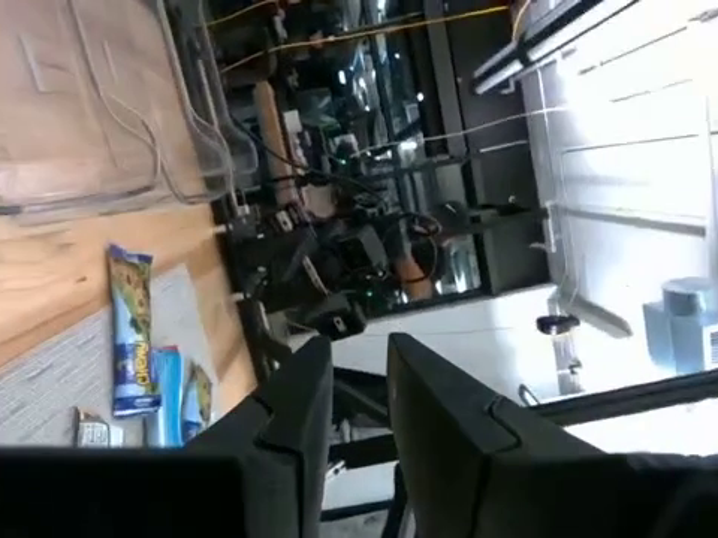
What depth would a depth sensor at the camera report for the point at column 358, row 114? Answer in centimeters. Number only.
421
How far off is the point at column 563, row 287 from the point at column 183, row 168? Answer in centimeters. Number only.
415
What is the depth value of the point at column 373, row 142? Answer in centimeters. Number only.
425
